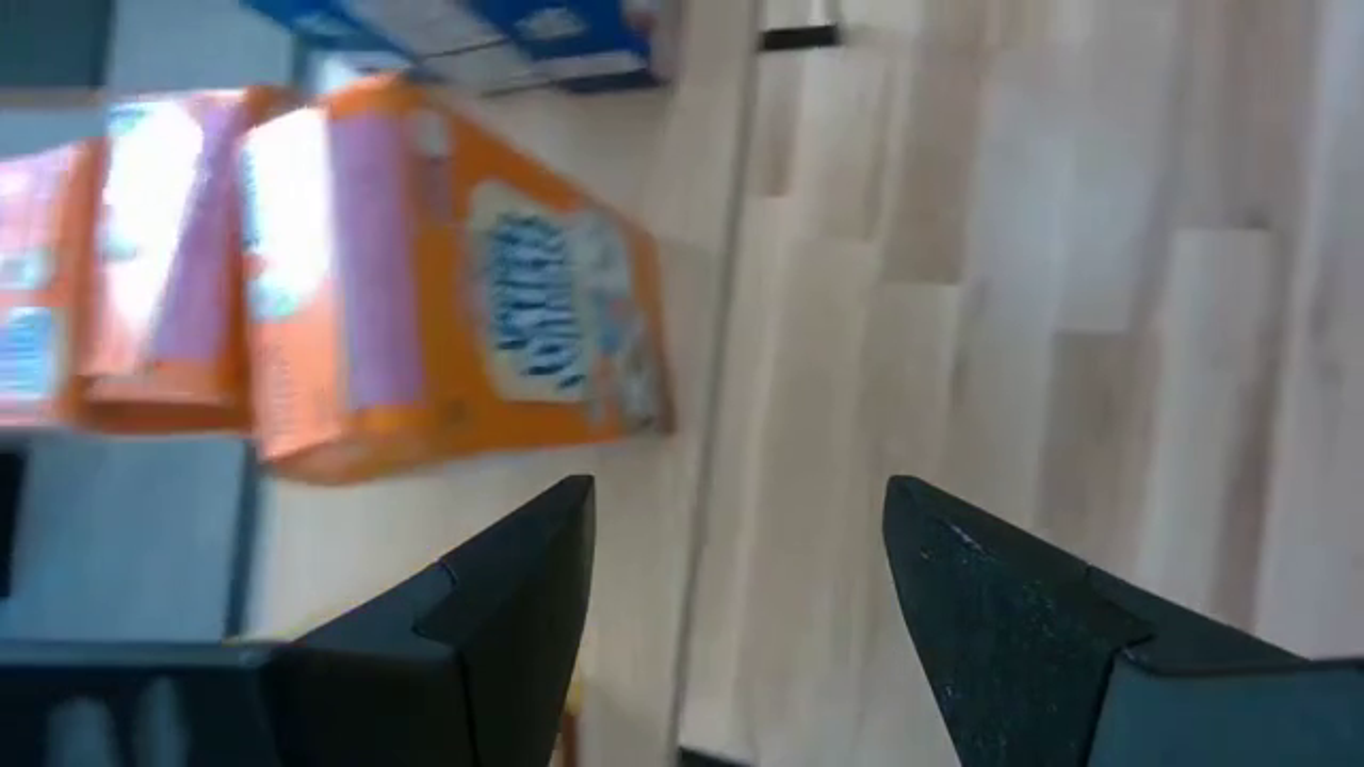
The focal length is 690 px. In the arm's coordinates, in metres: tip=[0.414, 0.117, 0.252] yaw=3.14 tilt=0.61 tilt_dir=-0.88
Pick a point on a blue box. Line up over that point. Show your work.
Blue box: at (589, 45)
Going straight down, the gripper lands at: (918, 477)
Gap right in the picture ≈ -0.072 m
Gap up in the picture ≈ 0.136 m
Picture right, in the arm's axes = (cos(yaw), sin(yaw)) = (cos(3.14), sin(3.14)) = (-1.000, 0.002)
Picture up, in the arm's axes = (-sin(yaw), cos(yaw)) = (-0.002, -1.000)
Move = gap right * picture right + gap up * picture up = -0.072 * (-1.000, 0.002) + 0.136 * (-0.002, -1.000) = (0.072, -0.136) m
Target = tip + move = (0.414, 0.117) + (0.072, -0.136) = (0.486, -0.019) m
Length of the move = sqrt(0.072^2 + (-0.136)^2) = 0.154 m
Lined up before the move (within 0.02 m)? 0.154 >= 0.02, so no
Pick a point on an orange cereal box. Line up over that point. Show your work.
Orange cereal box: at (50, 182)
Going straight down, the gripper lands at: (918, 477)
Gap right in the picture ≈ -0.168 m
Gap up in the picture ≈ 0.075 m
Picture right, in the arm's axes = (cos(yaw), sin(yaw)) = (cos(3.14), sin(3.14)) = (-1.000, 0.002)
Picture up, in the arm's axes = (-sin(yaw), cos(yaw)) = (-0.002, -1.000)
Move = gap right * picture right + gap up * picture up = -0.168 * (-1.000, 0.002) + 0.075 * (-0.002, -1.000) = (0.168, -0.075) m
Target = tip + move = (0.414, 0.117) + (0.168, -0.075) = (0.582, 0.042) m
Length of the move = sqrt(0.168^2 + (-0.075)^2) = 0.184 m
Lined up before the move (within 0.02 m)? 0.184 >= 0.02, so no
